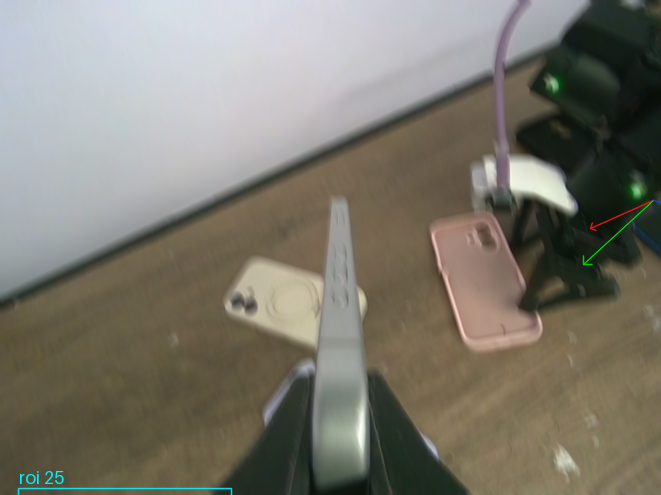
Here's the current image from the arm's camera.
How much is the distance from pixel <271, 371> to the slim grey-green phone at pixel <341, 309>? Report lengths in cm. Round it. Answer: 35
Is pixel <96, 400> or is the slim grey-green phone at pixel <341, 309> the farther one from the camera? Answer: pixel <96, 400>
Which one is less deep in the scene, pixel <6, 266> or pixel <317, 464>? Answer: pixel <317, 464>
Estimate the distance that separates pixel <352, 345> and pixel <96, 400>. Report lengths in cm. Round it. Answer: 46
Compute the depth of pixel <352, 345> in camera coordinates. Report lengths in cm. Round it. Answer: 8
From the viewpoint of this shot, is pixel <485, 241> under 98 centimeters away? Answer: Yes.
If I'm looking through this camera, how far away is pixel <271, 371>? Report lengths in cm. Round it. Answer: 41
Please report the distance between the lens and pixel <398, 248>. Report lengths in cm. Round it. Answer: 47
